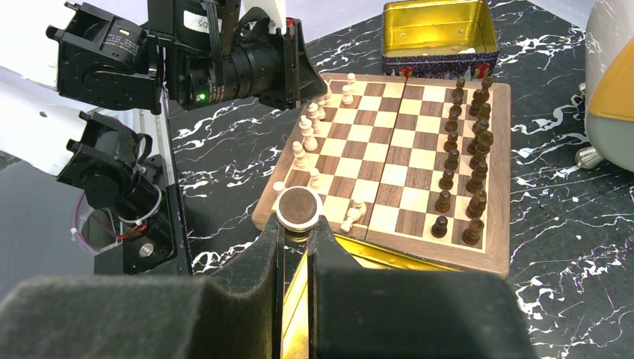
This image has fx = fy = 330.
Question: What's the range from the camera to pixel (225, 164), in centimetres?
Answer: approx. 49.7 cm

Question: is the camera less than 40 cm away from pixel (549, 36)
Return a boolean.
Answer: false

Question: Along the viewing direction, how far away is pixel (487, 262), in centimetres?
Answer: approx. 32.0 cm

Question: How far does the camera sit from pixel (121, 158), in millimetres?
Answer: approx. 375 mm

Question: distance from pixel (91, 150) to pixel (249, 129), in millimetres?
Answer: approx. 235 mm

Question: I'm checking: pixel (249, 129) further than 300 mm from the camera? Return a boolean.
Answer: true

